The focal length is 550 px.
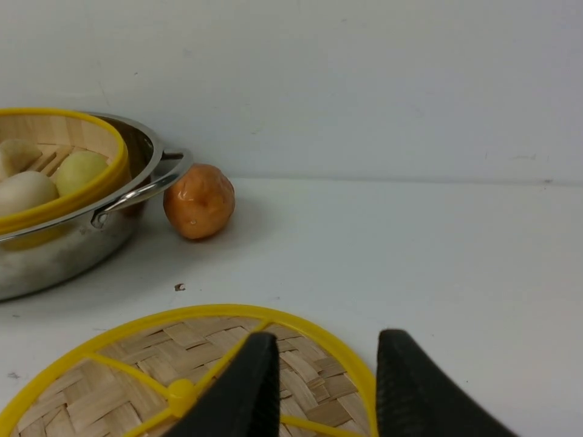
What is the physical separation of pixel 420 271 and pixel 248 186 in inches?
8.97

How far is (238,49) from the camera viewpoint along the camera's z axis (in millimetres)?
539

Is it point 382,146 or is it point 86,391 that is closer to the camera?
point 86,391

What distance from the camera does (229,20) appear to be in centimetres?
52.6

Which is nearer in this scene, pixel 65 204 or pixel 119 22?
pixel 65 204

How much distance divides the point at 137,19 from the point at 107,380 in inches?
14.20

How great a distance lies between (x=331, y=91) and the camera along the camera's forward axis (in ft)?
1.79

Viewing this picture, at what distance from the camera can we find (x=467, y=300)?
0.40 m

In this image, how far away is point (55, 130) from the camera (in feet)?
1.86

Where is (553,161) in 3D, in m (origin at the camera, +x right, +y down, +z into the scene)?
(0.264, -0.058, 0.549)

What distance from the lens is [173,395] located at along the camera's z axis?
0.954 ft

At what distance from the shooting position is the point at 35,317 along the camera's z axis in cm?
40.6

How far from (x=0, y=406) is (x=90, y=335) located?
0.228 ft

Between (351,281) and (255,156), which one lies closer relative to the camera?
(351,281)

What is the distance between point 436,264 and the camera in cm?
44.4

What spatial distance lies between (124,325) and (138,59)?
0.29 m

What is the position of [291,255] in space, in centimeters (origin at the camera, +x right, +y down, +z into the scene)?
(0.0, 3.1, 46.6)
